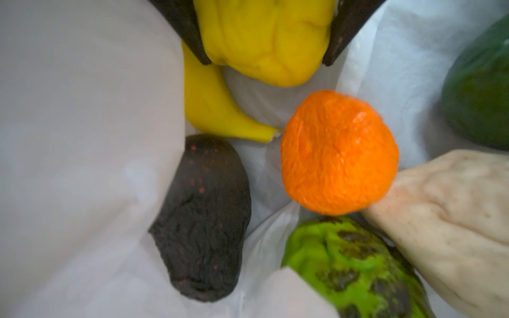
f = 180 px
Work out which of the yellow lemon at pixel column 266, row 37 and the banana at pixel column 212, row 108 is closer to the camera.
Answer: the yellow lemon
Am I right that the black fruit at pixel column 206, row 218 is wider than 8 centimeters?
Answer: nope
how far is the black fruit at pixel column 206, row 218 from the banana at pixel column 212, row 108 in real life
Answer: 5.6 centimeters
